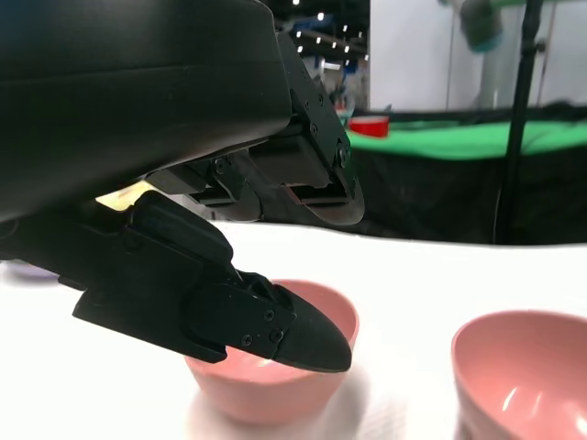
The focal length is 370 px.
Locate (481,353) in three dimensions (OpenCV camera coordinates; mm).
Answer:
(113, 82, 222)

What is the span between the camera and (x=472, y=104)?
2.037m

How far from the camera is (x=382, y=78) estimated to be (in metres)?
2.550

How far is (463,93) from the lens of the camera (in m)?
2.065

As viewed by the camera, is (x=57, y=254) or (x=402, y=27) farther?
(x=402, y=27)

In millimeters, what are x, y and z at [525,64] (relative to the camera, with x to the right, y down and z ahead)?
(423, -291, 672)

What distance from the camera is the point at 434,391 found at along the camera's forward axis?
0.251m

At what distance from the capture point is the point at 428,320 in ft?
1.097

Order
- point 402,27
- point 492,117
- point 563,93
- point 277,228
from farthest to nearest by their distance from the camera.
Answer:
point 402,27, point 563,93, point 492,117, point 277,228

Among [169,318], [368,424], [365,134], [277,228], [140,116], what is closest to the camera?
[140,116]

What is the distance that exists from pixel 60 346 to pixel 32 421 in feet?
0.292

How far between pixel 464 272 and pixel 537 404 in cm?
21.1

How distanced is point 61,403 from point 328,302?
202 mm

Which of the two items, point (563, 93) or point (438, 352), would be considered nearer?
point (438, 352)

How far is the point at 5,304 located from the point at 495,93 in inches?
87.31

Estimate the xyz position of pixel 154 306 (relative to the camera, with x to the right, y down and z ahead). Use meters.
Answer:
(-0.034, 0.021, 0.086)

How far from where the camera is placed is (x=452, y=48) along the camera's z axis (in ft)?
6.690

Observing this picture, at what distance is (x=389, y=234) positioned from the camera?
0.869m

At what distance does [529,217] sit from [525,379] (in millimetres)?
632

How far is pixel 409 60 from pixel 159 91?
2.556 metres

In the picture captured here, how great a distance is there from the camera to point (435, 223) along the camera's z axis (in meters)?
0.823

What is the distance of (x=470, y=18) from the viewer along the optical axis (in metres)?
1.683

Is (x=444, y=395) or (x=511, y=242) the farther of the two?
(x=511, y=242)
